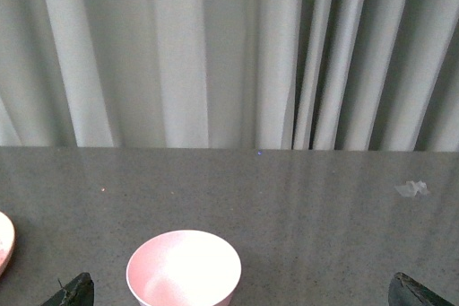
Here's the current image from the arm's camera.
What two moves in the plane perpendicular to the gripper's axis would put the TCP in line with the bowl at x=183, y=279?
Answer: left: 4.3cm / down: 22.1cm
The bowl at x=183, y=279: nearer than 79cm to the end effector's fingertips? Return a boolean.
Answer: true
